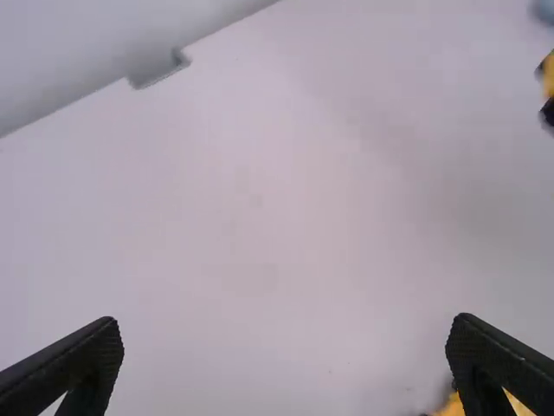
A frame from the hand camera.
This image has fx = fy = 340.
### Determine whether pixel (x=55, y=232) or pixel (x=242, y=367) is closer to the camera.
Pixel (x=242, y=367).

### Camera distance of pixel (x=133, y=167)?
11.5 in.

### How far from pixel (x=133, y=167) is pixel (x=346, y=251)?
7.7 in.

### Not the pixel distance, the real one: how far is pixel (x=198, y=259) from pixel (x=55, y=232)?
4.8 in.

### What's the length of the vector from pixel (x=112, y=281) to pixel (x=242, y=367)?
4.5 in.

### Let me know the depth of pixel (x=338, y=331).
8.5 in.

